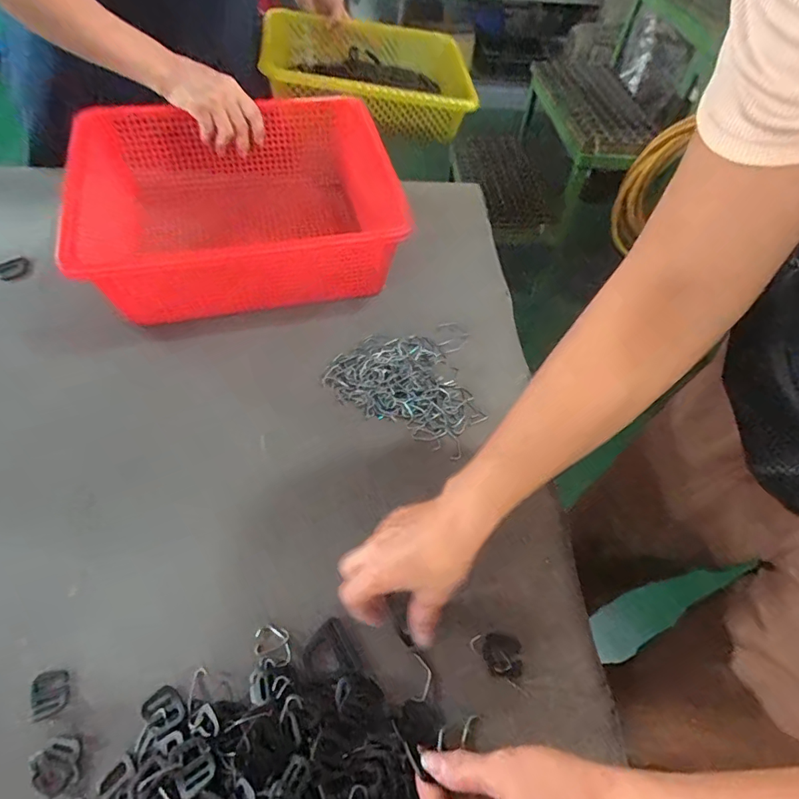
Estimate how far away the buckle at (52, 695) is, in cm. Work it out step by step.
Edges: (48, 670), (48, 719)
Real size: about 3.7 cm
Size in pixels = 719 - 670 = 49 px
Focal length: about 480 px
Distance = focal length * real size / size in pixels = 480 * 3.7 / 49 = 36.2 cm
